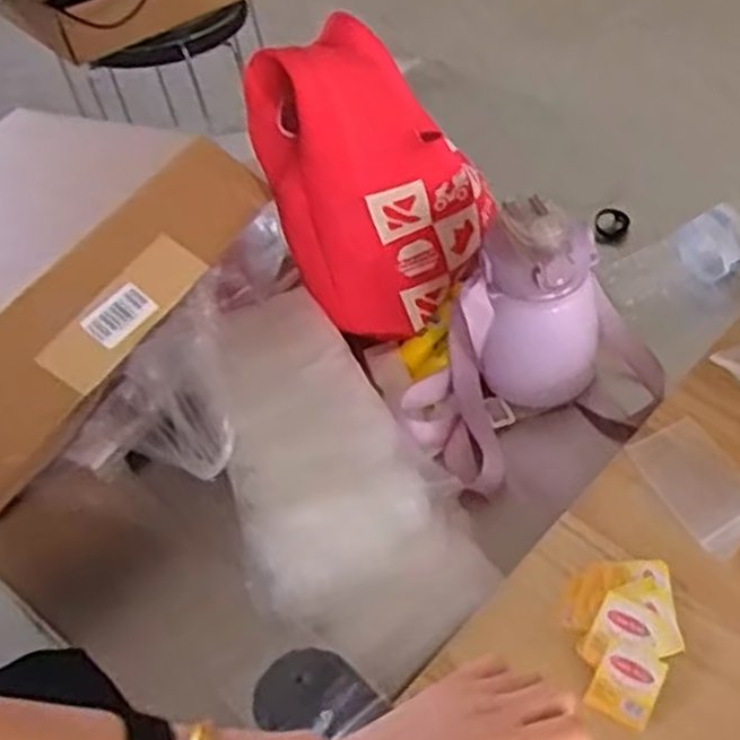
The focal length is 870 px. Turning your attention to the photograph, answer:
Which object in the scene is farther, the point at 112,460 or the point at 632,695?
the point at 112,460

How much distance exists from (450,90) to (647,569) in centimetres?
72.3

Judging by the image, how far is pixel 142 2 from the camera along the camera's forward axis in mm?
1188

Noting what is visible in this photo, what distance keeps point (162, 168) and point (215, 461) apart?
0.816 ft

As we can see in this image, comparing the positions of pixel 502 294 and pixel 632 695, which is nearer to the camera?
pixel 632 695

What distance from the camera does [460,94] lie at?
43.48 inches

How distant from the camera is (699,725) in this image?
0.52 meters

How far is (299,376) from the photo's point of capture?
737mm

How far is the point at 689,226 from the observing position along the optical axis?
0.80 meters

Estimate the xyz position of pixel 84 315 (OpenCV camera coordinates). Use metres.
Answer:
(-0.207, -0.045, 0.698)

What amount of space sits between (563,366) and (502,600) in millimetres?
215

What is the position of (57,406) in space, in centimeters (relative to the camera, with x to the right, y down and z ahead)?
(-21.5, 2.1, 67.1)

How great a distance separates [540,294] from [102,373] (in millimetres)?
333

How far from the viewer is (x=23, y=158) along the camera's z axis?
819 mm

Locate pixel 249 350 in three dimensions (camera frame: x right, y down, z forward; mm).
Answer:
(-97, -20, 768)

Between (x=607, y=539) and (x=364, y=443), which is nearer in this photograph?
(x=607, y=539)

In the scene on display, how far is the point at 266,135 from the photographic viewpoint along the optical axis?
71.1 cm

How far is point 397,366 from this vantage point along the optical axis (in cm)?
79.2

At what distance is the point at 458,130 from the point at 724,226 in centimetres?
45.0

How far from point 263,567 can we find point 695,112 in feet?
5.71

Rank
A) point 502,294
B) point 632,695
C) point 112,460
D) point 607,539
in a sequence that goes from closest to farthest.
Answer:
1. point 632,695
2. point 607,539
3. point 502,294
4. point 112,460

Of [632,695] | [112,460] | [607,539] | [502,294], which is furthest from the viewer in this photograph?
[112,460]

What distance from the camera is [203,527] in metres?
0.77
